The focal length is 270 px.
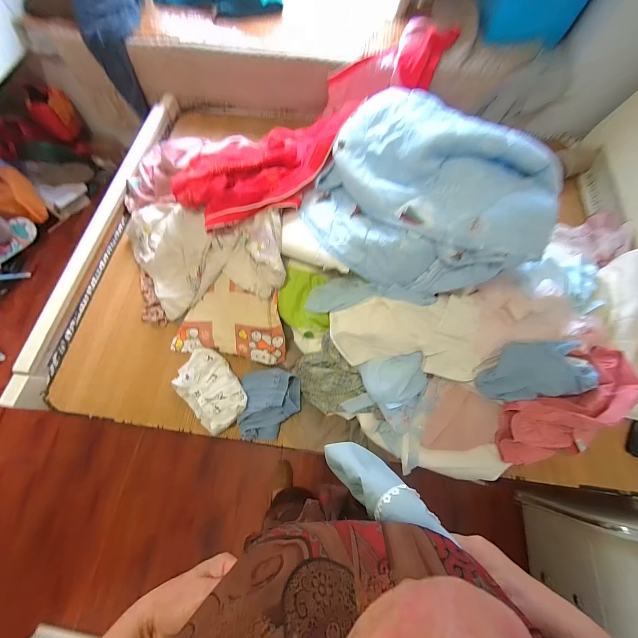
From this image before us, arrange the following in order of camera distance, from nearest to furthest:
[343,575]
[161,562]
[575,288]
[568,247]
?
[343,575]
[575,288]
[568,247]
[161,562]

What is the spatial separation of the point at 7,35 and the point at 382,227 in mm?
1882

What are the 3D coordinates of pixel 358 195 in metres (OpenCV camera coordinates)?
(0.106, -0.326, 0.725)

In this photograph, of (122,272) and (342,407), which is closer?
(342,407)

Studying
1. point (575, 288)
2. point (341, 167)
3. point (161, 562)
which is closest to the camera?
point (341, 167)

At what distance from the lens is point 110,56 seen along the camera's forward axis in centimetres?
124.1

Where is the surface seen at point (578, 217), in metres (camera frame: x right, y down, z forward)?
(1.198, -0.470, 1.264)

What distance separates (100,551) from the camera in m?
1.091

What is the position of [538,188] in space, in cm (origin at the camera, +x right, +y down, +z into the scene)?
(48.1, -28.7, 60.2)

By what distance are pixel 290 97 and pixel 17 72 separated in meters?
1.265

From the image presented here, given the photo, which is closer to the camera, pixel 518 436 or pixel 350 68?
pixel 518 436

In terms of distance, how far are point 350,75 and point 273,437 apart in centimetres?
150.6

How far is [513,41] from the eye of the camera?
116.8 centimetres

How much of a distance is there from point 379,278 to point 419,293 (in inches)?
4.56

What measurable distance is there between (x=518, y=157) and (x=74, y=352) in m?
1.391

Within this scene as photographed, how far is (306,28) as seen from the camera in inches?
51.86

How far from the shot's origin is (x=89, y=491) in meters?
1.124

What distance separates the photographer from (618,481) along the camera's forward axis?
80.1 centimetres

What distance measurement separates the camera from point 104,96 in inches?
61.43

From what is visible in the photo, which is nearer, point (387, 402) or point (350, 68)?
point (387, 402)

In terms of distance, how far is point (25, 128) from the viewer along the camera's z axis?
1380mm

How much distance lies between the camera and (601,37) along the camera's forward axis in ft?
3.569

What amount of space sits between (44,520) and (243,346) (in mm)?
1189
